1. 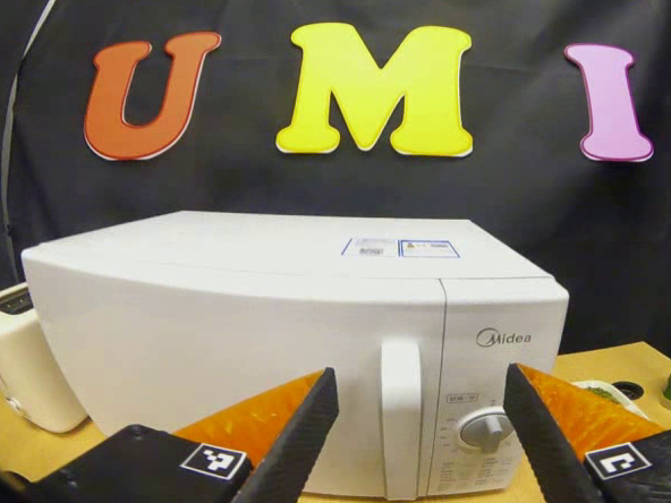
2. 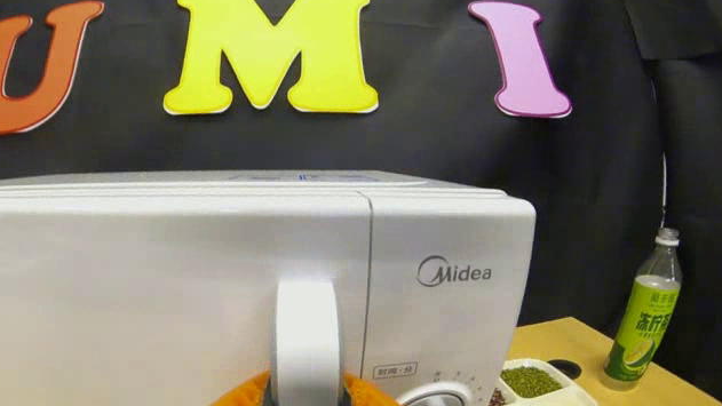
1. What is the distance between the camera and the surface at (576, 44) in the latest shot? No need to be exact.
61 centimetres from the camera.
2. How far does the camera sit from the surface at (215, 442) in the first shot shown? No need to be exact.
9 centimetres, roughly.
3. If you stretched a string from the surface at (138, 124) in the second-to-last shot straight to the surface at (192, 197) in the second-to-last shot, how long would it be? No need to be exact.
Straight line: 21 centimetres.
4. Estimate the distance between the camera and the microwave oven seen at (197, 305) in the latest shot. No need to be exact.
That's 11 centimetres.
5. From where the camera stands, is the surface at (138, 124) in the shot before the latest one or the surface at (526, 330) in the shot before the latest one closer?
I'd say the surface at (526, 330) in the shot before the latest one.
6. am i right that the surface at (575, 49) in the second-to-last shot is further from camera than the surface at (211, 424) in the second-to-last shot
yes
